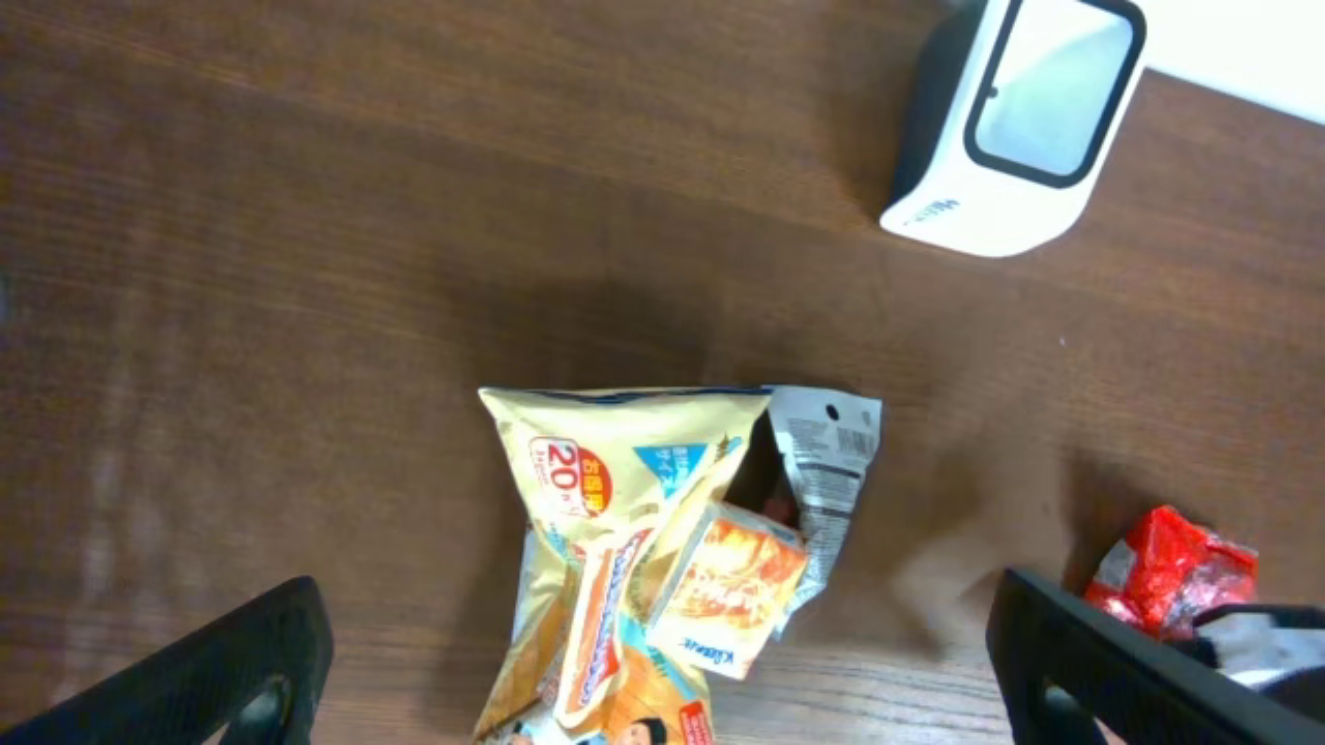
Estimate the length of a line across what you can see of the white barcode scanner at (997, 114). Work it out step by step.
Physical size ≈ 10.6 cm
Edge pixels: (913, 94), (1110, 142)
Size in pixels = √((1110 − 913)² + (142 − 94)²) = 203 px
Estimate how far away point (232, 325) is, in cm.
31.6
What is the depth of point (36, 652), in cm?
29.9
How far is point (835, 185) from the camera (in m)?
0.380
